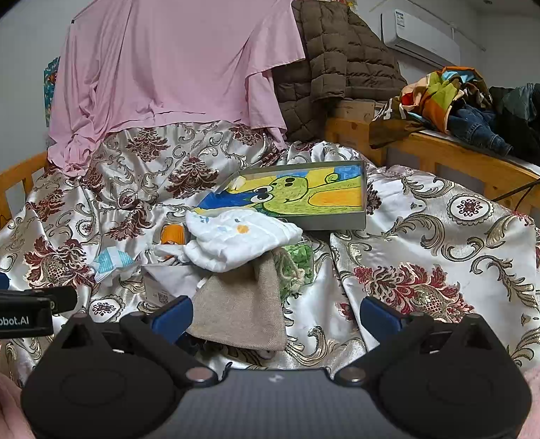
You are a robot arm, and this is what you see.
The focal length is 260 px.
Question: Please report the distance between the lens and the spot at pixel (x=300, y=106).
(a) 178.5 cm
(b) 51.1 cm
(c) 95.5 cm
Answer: c

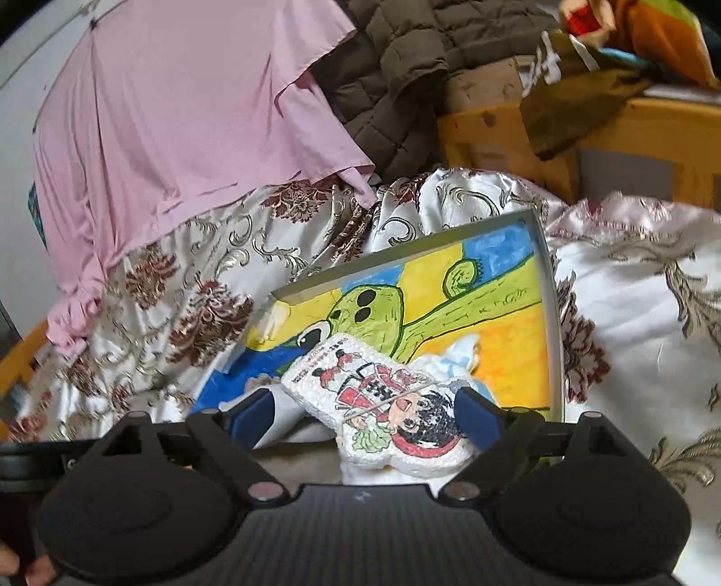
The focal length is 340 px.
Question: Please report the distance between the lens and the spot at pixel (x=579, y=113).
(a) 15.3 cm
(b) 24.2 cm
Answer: b

